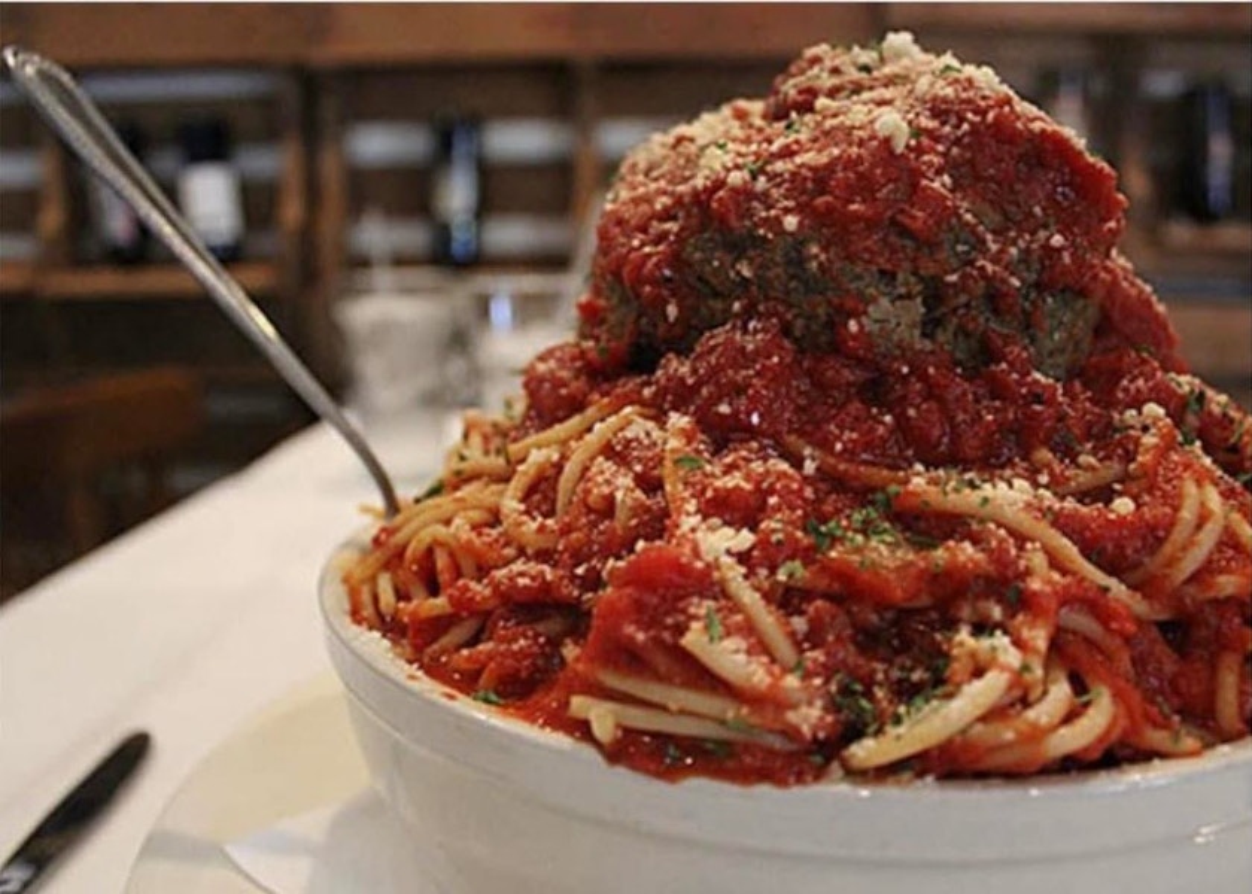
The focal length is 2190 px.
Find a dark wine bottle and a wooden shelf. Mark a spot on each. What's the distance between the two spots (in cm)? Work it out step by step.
Dark wine bottle: pixel (456, 191), depth ≈ 424.2 cm
Wooden shelf: pixel (143, 282), depth ≈ 421.1 cm
Difference across the image ≈ 62.7 cm
Depth difference = 424.2 - 421.1 = 3.1 cm
Distance = sqrt(difference across the image^2 + depth difference^2) = sqrt(62.7^2 + 3.1^2) = 62.8 cm
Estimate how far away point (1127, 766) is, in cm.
194.5
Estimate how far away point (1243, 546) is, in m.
2.01
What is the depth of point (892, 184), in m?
2.03
